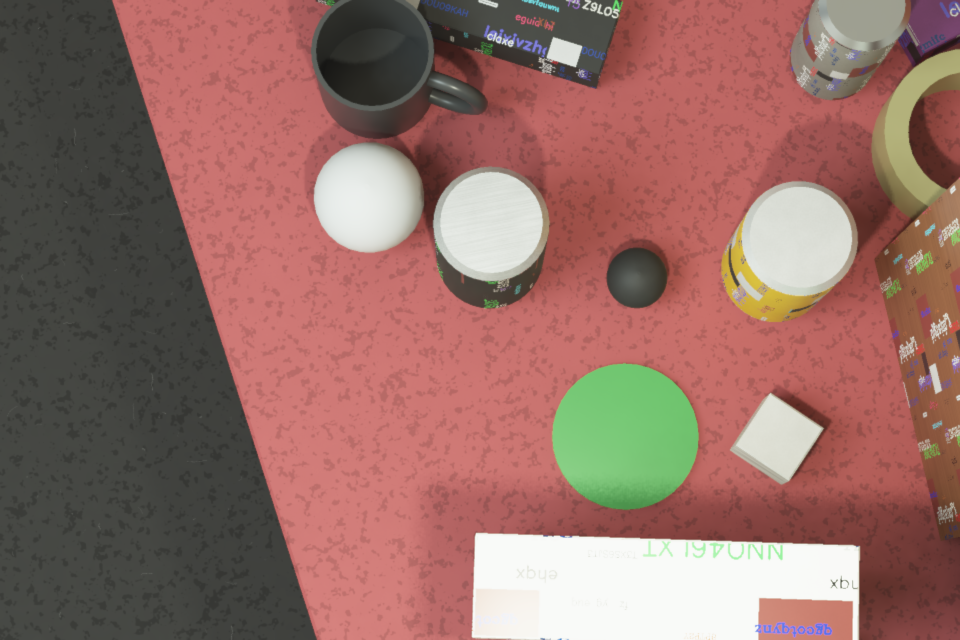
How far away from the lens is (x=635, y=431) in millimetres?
1465

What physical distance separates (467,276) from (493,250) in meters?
0.021

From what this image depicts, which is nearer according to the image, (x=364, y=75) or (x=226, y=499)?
(x=364, y=75)

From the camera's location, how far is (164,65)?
1.498 meters

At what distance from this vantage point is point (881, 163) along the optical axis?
1467 millimetres

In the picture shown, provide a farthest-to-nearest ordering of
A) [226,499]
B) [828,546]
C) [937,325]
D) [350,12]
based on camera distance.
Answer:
1. [226,499]
2. [350,12]
3. [937,325]
4. [828,546]

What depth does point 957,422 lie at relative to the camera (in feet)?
4.416

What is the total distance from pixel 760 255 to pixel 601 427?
6.66 inches

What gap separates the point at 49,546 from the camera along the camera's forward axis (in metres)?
2.142

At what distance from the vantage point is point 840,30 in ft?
4.479

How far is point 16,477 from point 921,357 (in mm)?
1011

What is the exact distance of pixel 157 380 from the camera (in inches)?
85.11

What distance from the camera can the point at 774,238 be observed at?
4.466 ft

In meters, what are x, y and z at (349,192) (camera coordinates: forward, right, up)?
(1.422, -0.077, 0.075)

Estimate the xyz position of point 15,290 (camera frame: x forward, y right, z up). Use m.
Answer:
(2.172, -0.420, 0.027)

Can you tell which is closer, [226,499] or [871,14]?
[871,14]

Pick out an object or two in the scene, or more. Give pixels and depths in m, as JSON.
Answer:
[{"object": "coaster", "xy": [625, 436], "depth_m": 1.464}, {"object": "mug", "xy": [383, 69], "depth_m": 1.494}]

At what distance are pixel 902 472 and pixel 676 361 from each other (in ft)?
0.503
